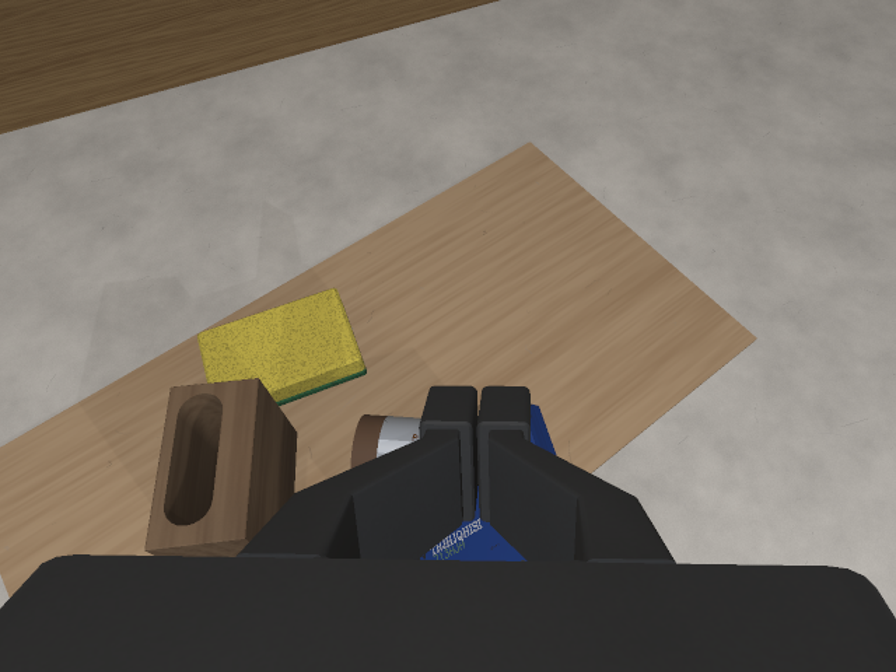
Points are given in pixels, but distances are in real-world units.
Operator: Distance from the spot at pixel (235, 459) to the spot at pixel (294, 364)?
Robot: 103 mm
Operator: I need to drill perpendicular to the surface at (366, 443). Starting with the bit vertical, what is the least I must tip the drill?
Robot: 6 deg
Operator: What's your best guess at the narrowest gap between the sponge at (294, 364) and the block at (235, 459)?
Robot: 11 mm
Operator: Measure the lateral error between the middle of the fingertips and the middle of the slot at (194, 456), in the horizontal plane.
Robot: 175 mm
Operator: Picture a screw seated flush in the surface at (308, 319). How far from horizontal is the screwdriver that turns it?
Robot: 90 deg
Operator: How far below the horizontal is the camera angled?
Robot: 59 deg
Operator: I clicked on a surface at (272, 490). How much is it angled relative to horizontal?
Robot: 90 deg
